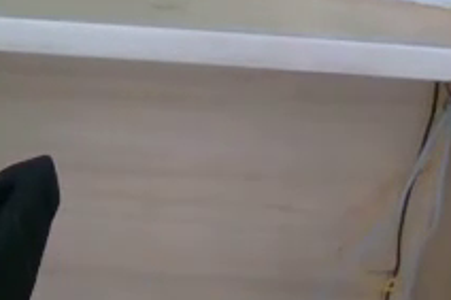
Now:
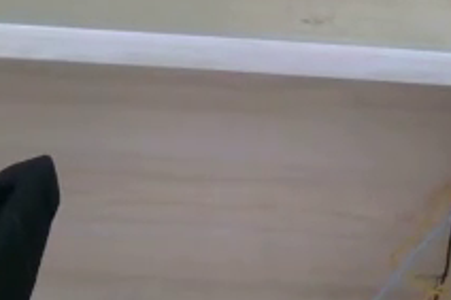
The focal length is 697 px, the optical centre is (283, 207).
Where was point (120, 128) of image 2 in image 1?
[63, 121]
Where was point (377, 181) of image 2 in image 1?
[322, 176]
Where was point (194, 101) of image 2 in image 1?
[136, 93]
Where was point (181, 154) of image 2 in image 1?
[126, 147]
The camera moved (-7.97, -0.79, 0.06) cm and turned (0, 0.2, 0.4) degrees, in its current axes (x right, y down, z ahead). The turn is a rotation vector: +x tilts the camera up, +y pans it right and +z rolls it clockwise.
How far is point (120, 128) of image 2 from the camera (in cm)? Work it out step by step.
In image 1: (63, 121)
Lens distortion: small
Without the rotation = (63, 121) rotated by (0, -0.2, -0.4) degrees = (60, 122)
Shift in x = 60 - 120 = -60 px
Pixels from centre = 60 - 283 = -223 px
Depth = (focal length × move right - pixels from centre × move ahead) / shift = (697 × (-7.97) - (-223) × 0.06) / (-60) = (-5555.09 - (-13.38)) / (-60) = -5541.71 / (-60) = 92.4 cm
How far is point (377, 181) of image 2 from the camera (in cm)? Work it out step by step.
In image 1: (322, 176)
Lens distortion: small
Without the rotation = (322, 176) rotated by (0, -0.2, -0.4) degrees = (319, 176)
Shift in x = 319 - 377 = -58 px
Pixels from centre = 319 - 283 = 36 px
Depth = (focal length × move right - pixels from centre × move ahead) / shift = (697 × (-7.97) - 36 × 0.06) / (-58) = (-5555.09 - 2.16) / (-58) = -5557.25 / (-58) = 95.8 cm
